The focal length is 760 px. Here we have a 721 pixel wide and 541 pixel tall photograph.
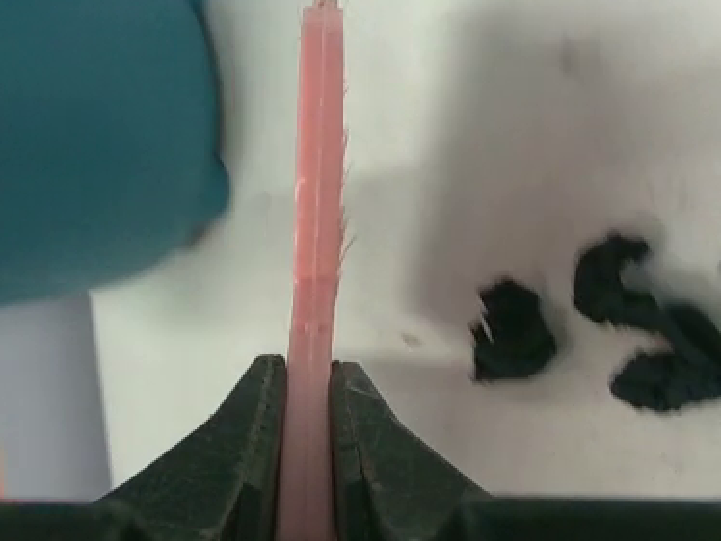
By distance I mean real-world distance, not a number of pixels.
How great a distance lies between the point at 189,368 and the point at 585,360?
0.30 meters

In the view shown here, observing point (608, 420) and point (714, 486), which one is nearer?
point (714, 486)

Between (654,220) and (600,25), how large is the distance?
0.06 m

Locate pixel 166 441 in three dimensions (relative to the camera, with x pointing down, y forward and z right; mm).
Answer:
(121, 528, -137)

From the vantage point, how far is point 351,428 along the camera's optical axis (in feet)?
0.34

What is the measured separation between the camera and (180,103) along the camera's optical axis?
1.257 feet

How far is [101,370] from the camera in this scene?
62.0cm

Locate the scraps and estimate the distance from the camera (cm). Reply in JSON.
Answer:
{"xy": [673, 332], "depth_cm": 21.4}

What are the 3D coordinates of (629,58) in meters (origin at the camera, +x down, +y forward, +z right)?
(-0.062, 0.225, 0.078)

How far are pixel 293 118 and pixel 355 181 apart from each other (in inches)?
2.18

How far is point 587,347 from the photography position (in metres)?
0.25

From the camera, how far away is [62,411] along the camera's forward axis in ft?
2.14

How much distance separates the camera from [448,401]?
11.74 inches

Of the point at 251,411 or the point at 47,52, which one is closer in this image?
the point at 251,411

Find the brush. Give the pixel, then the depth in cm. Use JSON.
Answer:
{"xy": [320, 187], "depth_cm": 15.3}

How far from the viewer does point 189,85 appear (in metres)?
0.39

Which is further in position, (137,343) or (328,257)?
(137,343)

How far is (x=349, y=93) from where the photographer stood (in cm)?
32.8

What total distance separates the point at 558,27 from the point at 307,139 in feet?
0.40
